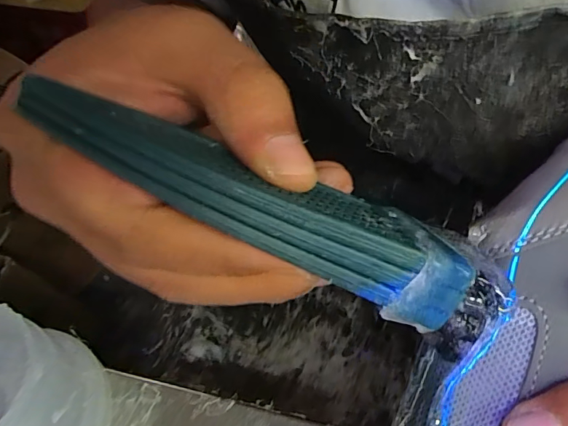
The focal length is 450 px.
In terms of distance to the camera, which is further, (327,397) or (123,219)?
(327,397)

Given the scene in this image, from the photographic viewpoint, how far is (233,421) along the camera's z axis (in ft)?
0.797

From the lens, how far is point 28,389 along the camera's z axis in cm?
20.1

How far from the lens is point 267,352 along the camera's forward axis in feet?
1.292

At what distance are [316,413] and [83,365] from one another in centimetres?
17.5

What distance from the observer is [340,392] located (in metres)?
0.341

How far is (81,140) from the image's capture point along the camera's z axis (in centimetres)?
11.1

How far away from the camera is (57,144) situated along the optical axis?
115 mm

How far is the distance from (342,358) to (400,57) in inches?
10.08

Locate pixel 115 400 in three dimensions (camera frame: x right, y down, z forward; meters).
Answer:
(-0.091, 0.102, 0.255)

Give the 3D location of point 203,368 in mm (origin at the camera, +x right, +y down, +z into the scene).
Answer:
(-61, 119, 351)

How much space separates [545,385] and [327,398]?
24.8cm

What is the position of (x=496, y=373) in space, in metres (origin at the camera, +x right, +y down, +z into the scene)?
(0.062, 0.047, 0.126)

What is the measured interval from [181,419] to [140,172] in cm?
18.4

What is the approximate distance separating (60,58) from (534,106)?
168 millimetres

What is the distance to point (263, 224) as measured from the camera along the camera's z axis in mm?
114

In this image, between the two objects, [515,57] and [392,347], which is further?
[392,347]

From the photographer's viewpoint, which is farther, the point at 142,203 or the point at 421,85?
the point at 421,85

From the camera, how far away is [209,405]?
0.249 m

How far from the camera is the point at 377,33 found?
0.521 ft

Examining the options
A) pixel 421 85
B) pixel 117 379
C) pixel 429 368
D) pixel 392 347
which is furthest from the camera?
pixel 392 347

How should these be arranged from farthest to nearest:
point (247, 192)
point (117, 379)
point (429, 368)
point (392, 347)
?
point (392, 347)
point (117, 379)
point (429, 368)
point (247, 192)

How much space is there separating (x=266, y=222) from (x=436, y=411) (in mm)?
81
